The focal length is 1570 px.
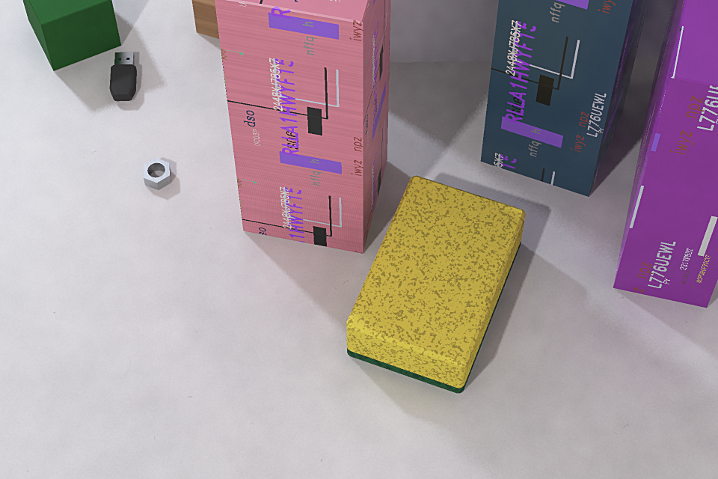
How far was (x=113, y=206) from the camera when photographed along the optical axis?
0.950m

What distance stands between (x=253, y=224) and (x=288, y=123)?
11.3cm

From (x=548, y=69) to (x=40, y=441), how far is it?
13.73 inches

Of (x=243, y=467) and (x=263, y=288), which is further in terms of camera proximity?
(x=263, y=288)

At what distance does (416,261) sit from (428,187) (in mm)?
51

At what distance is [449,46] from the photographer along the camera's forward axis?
99.3 cm

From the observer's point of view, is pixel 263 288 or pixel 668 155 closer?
pixel 668 155

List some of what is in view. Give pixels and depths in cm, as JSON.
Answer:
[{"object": "USB stick", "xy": [123, 77], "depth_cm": 98.9}, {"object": "sponge", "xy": [435, 284], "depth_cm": 88.0}]

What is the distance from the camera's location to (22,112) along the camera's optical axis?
0.987m

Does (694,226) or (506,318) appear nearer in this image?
(694,226)

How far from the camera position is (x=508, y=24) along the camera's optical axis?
84.9 cm

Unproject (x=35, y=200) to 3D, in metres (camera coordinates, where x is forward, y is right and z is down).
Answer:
(0.953, -0.197, -0.024)

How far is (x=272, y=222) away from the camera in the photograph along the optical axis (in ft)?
3.033

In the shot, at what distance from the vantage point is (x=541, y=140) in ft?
3.030

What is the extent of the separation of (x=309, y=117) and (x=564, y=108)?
6.20 inches

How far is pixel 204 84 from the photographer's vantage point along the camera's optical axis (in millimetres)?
998

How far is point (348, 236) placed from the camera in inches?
36.19

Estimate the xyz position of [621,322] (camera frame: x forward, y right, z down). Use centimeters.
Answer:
(90.8, 15.2, 4.8)
